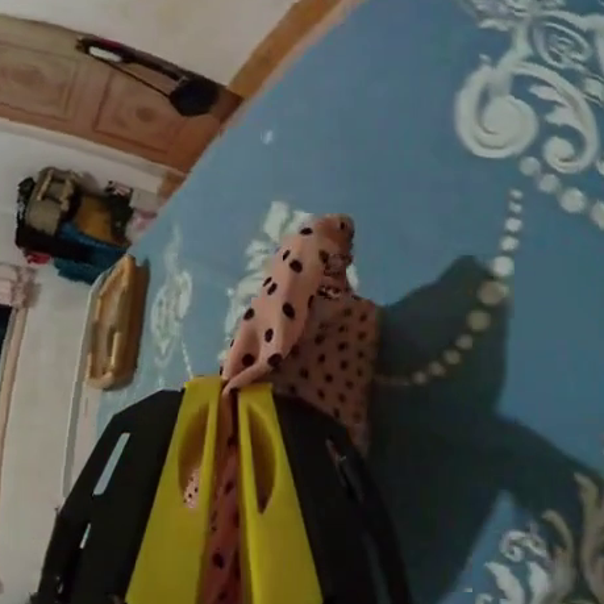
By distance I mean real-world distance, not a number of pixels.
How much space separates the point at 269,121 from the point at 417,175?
0.388 meters

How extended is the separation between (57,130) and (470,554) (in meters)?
3.545

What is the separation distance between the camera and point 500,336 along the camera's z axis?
266 millimetres

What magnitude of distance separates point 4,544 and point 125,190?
3651mm

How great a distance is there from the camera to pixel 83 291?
3.318m

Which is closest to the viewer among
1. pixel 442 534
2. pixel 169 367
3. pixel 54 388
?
pixel 442 534

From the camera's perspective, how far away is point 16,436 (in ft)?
8.534

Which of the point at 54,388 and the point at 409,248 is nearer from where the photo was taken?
the point at 409,248

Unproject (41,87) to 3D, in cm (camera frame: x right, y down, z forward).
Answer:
(-179.9, -176.5, 215.8)

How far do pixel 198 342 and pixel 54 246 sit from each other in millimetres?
3075

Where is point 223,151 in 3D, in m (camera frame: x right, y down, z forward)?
(-0.163, -0.342, 0.803)

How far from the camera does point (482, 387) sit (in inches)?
10.39

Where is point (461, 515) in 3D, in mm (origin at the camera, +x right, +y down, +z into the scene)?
(128, 149, 237)

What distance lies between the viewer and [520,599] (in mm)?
176

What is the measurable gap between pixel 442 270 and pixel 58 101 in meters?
3.197

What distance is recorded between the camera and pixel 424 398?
300 millimetres

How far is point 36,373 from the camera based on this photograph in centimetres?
289.2

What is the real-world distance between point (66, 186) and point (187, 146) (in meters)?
1.113

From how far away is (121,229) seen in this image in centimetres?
314.0

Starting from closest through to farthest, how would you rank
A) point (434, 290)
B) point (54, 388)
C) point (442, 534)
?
point (442, 534), point (434, 290), point (54, 388)

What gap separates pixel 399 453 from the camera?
29.9 centimetres

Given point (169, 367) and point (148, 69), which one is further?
point (148, 69)

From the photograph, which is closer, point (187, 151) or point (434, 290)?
point (434, 290)
